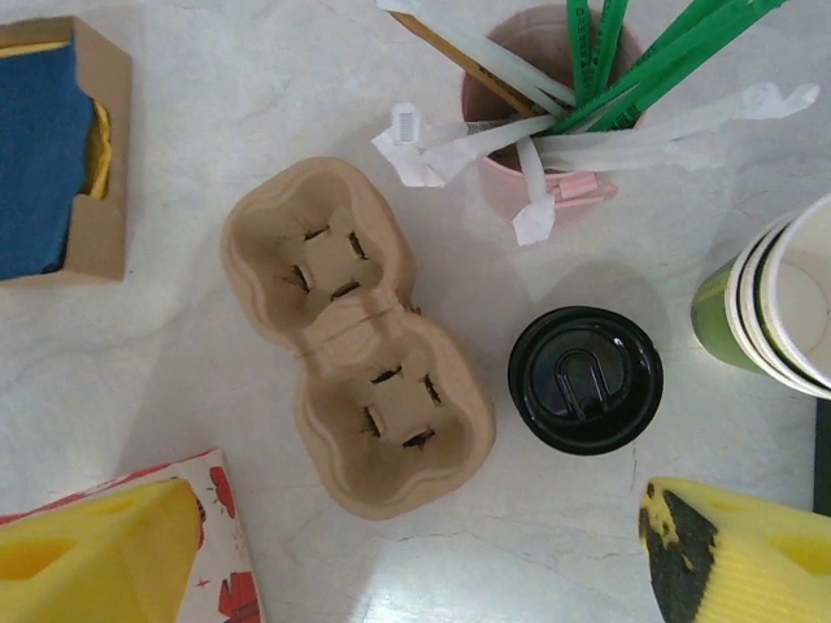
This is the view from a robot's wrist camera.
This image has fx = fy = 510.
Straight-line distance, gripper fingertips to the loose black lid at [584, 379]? 256 millimeters
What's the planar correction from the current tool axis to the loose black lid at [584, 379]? right: 109 millimeters, down: 109 millimeters
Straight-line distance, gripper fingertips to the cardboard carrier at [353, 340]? 208 millimeters
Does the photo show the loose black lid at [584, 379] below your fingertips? no
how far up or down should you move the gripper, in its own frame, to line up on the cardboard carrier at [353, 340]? down: 73 millimeters
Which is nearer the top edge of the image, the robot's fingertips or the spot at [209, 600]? the robot's fingertips
